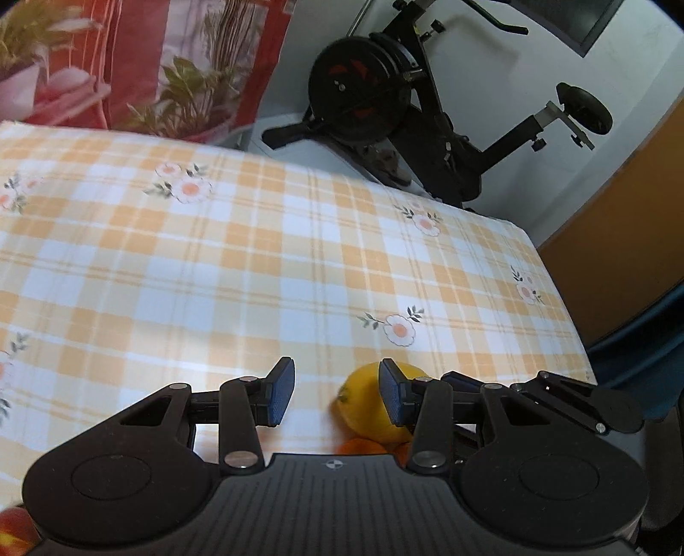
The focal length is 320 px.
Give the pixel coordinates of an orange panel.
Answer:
[620, 239]

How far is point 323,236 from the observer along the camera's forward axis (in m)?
0.295

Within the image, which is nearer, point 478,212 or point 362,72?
point 362,72

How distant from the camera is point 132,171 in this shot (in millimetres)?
252

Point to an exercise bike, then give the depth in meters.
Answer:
(385,106), 1.036 meters

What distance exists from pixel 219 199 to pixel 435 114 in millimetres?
923

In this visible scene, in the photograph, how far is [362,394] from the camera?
171 mm

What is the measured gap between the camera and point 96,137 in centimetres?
25.9

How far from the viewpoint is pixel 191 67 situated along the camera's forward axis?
0.510 meters

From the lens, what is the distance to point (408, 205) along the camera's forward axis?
1.262 feet

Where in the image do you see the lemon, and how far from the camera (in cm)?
(364, 411), 16.9 cm

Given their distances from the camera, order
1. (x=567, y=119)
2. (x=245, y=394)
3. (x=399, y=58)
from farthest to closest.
(x=399, y=58) > (x=567, y=119) > (x=245, y=394)

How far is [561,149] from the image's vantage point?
2.978 ft

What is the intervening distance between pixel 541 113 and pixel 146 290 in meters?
1.078

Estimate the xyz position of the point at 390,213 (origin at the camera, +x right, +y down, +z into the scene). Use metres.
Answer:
(0.064, -0.088, 0.358)

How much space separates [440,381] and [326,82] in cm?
134.5

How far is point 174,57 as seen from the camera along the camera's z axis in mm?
454

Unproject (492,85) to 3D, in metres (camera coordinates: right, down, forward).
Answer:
(0.621, -0.805, 0.958)

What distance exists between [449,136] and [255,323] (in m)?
0.873
